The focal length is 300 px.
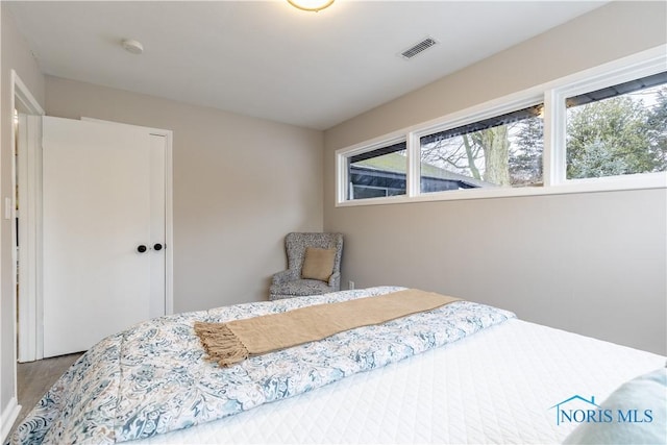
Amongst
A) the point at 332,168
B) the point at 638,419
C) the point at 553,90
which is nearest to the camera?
the point at 638,419

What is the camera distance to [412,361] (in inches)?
42.7

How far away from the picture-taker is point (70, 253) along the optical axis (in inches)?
101

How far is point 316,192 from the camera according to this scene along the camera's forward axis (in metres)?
4.12

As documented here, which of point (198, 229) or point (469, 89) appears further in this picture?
point (198, 229)

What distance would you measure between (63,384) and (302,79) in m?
2.55

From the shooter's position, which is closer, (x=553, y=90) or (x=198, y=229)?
(x=553, y=90)

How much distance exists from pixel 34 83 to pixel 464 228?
3515 mm

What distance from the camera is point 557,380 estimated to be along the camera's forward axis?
945 millimetres

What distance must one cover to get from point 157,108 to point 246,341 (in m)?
2.83

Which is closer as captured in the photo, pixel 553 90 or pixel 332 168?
pixel 553 90

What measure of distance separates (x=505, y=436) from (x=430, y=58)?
7.96ft

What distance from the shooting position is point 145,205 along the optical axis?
2.86 metres

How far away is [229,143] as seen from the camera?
3.42 m

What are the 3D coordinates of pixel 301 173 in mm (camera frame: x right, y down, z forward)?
(-415, -640, 3980)

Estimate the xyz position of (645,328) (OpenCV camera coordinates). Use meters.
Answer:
(1.68, 0.57, 1.64)

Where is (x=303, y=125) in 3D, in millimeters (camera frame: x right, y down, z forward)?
(-383, -1249, 3928)

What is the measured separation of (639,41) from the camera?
1.65 meters

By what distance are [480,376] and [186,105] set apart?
343 cm

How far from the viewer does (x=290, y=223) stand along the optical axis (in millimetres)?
3881

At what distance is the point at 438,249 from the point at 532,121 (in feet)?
3.92

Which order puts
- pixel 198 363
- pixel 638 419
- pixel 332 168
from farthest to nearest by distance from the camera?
pixel 332 168, pixel 198 363, pixel 638 419

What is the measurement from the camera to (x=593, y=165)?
1878 mm
